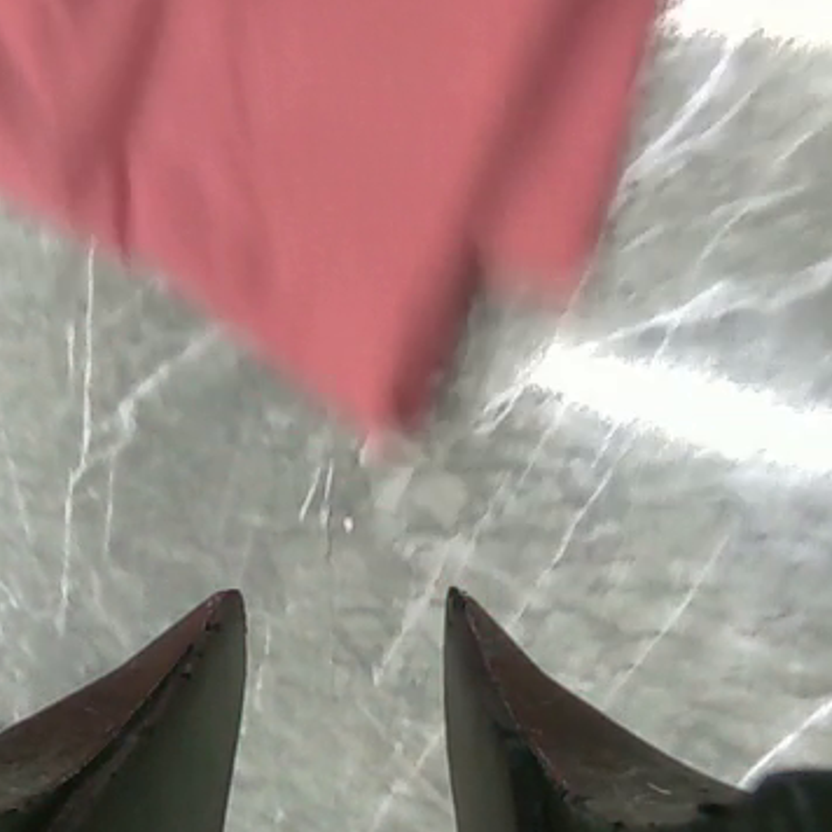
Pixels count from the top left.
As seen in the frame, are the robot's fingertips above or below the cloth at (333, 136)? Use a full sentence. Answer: The robot's fingertips appear below the cloth at (333, 136) in the frame.
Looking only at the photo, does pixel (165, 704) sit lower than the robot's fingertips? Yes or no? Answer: Yes.
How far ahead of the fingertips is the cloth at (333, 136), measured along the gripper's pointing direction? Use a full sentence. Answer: Measured along the approach axis, the fingertips are short of the cloth at (333, 136) by 0.146 metres.
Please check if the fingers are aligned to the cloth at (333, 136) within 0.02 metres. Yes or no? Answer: Yes
